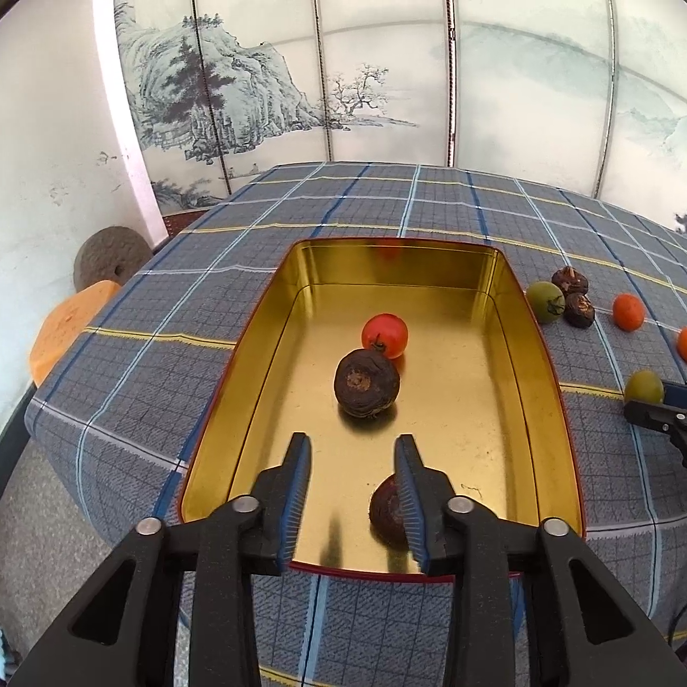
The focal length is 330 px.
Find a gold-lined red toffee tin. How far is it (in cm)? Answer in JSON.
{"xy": [534, 337], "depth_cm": 17.6}
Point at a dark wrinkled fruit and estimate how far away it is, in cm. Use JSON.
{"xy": [386, 510], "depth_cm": 13.7}
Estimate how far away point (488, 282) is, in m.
0.257
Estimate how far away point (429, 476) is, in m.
0.090
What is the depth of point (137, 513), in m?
0.155
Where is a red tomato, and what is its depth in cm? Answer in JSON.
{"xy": [386, 335], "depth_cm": 21.0}
